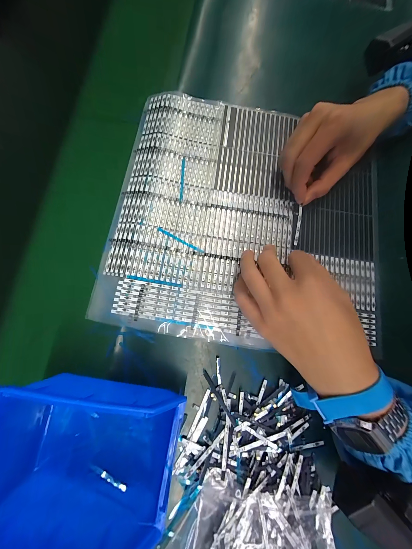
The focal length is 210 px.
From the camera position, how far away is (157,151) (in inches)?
10.22

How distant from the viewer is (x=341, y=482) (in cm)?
17.3

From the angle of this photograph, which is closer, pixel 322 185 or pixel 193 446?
pixel 193 446

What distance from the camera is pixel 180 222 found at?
0.820 feet

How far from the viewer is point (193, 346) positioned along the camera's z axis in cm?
23.1

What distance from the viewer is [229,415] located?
21.4cm

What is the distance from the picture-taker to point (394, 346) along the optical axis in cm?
30.8

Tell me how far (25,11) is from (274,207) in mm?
1059

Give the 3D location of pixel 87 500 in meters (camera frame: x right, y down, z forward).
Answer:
(-0.101, 0.193, 0.176)

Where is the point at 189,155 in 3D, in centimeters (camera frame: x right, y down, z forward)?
(-2.1, -15.3, 26.6)

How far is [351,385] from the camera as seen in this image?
160 millimetres

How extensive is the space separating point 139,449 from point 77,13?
3.839 ft

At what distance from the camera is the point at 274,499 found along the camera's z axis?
192 millimetres

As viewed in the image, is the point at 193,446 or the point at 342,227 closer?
the point at 193,446

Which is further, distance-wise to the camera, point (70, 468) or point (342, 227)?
point (342, 227)

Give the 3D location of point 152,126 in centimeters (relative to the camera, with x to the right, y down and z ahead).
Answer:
(-7.0, -19.4, 26.9)

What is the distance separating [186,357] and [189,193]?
195 millimetres

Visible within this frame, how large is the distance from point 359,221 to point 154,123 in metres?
0.299

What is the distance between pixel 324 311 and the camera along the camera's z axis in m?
0.170

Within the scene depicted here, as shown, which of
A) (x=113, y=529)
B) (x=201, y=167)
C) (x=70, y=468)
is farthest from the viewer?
(x=201, y=167)

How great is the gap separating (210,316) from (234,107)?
0.281 metres

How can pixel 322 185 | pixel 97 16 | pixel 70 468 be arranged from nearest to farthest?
pixel 70 468, pixel 322 185, pixel 97 16

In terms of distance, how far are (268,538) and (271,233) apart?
29.9cm
